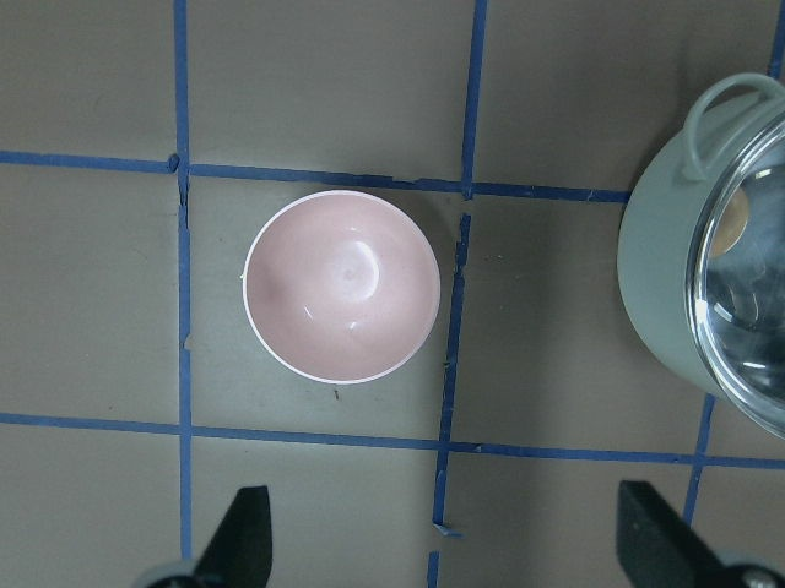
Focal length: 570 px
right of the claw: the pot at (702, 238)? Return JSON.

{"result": true}

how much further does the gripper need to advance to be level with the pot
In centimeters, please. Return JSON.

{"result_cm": 20.6}

